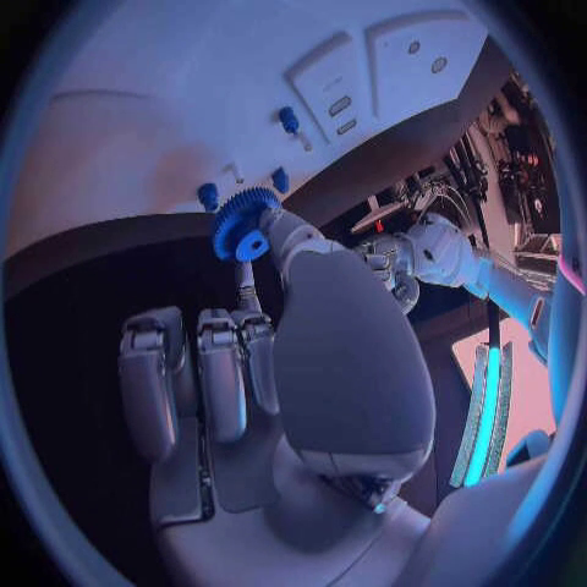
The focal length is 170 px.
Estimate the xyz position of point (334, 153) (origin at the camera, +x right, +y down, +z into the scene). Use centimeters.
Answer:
(6.7, -16.4, 20.4)

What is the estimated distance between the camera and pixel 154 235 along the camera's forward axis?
0.182 metres

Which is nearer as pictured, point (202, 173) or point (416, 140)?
point (202, 173)

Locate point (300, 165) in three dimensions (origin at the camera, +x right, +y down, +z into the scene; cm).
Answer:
(1.6, -14.3, 20.6)

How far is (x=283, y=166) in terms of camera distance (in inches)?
7.56

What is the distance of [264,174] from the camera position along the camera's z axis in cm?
19.0

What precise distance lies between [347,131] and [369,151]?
0.109 metres

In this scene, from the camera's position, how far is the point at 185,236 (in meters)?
0.236

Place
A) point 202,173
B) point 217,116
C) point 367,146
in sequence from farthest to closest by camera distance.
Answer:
1. point 367,146
2. point 202,173
3. point 217,116

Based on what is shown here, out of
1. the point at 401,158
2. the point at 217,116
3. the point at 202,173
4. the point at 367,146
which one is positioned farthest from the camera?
the point at 401,158

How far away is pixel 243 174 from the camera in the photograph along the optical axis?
0.556ft

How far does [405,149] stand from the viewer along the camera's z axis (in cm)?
25.1

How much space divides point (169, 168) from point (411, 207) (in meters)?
1.555

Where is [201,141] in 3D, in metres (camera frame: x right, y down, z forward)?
(-0.070, -0.097, 0.100)

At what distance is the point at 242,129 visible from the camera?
0.364ft

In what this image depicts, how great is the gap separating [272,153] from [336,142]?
86 millimetres

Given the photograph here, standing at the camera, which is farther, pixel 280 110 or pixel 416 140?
pixel 416 140

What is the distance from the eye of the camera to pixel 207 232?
0.270 m

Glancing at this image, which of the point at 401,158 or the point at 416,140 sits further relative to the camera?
the point at 401,158

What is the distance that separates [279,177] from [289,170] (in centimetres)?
2.4

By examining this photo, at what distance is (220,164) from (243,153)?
2.5cm

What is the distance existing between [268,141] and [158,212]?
0.432 feet

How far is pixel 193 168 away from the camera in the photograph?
0.396ft
